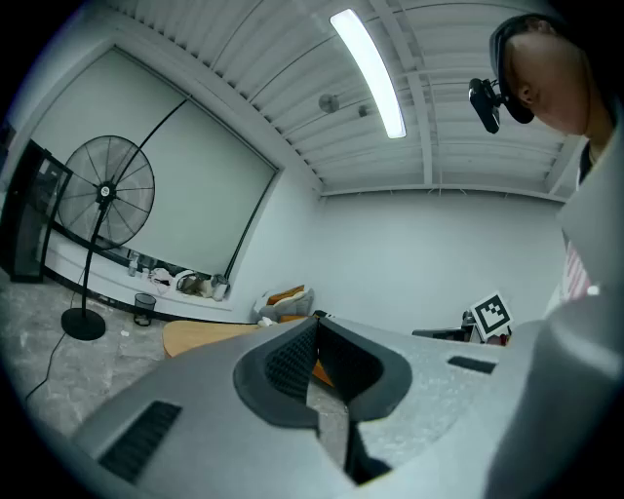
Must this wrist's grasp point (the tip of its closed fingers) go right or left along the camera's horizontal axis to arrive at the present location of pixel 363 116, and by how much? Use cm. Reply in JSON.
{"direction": "right", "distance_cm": 52.8}

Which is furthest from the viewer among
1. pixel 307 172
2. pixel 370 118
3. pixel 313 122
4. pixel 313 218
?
pixel 313 218

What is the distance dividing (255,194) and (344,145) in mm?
1480

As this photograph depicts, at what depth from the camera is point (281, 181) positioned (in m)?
2.142

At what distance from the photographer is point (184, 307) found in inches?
50.72

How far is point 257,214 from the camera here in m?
2.053

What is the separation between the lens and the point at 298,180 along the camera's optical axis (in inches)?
94.82

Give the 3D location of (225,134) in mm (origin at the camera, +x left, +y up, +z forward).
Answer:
(1179, 1531, 1523)

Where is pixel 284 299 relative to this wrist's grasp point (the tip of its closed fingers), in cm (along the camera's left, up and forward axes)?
(35.2, -56.9, 156.3)

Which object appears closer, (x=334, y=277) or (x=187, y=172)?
(x=187, y=172)

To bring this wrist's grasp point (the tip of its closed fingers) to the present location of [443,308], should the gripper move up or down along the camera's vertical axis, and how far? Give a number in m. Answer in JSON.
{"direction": "down", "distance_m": 0.628}

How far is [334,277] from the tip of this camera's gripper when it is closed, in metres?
2.107

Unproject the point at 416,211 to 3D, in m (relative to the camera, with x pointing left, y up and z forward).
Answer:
(-1.451, 0.510, 1.793)

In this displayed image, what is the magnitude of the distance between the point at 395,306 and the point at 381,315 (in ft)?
0.646

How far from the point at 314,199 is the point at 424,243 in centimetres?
201.6

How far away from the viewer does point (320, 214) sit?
109.81 inches

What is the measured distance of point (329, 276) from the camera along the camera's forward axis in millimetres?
2214

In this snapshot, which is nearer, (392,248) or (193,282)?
(193,282)

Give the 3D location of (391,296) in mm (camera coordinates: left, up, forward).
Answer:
(-956, -607, 1633)

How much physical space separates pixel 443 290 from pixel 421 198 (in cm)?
130.7

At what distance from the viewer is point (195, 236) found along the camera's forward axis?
5.018 feet

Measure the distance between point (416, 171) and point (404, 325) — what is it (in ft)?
6.731

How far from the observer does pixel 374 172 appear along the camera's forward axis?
2.085 meters

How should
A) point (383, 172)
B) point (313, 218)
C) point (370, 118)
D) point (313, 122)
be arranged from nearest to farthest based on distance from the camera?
point (370, 118) < point (313, 122) < point (383, 172) < point (313, 218)

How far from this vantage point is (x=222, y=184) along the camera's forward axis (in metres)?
1.678

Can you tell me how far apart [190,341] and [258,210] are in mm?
1858
